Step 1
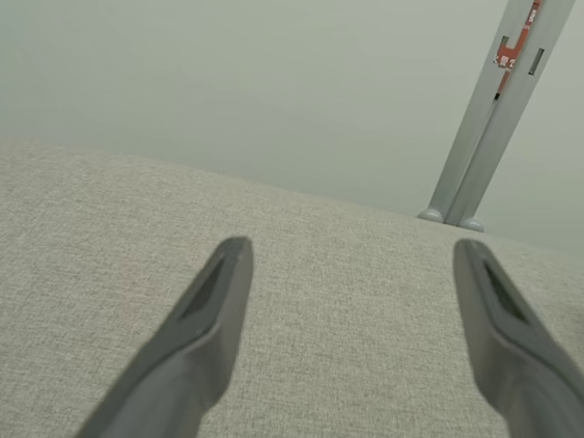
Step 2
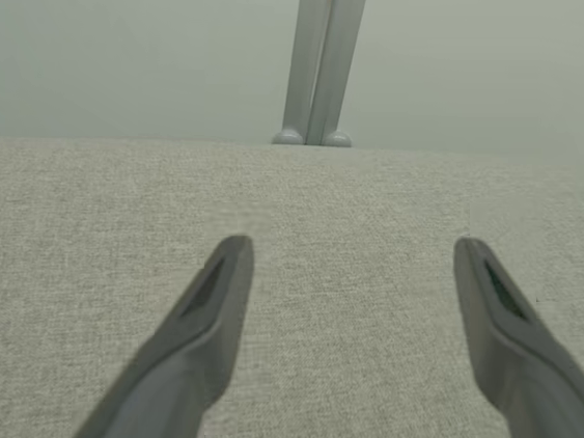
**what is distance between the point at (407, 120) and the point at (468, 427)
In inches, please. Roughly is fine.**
22in

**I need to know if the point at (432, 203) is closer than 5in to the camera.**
no

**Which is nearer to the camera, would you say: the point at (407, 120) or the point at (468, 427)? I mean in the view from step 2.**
the point at (468, 427)

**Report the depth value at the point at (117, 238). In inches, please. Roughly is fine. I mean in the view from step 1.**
13in

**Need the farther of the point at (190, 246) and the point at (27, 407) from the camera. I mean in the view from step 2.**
the point at (190, 246)

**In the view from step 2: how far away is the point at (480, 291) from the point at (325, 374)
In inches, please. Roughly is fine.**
4in

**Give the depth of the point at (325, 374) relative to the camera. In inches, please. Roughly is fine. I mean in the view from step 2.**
7in

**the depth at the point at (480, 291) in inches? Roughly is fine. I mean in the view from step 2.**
3in

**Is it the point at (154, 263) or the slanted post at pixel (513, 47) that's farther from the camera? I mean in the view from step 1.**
the slanted post at pixel (513, 47)

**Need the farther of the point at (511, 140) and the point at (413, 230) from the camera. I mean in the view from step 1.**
the point at (511, 140)

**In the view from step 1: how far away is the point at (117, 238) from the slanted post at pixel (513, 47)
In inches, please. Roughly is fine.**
22in

